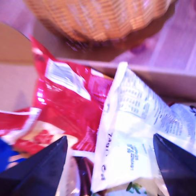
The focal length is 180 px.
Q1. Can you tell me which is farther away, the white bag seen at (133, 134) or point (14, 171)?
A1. The white bag seen at (133, 134)

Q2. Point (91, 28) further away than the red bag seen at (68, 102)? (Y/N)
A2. Y

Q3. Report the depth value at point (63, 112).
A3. 15.6 cm

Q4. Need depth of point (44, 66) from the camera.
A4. 15.8 cm

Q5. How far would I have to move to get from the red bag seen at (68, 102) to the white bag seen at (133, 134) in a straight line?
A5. 6.3 cm

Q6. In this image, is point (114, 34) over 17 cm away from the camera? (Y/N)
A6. Y

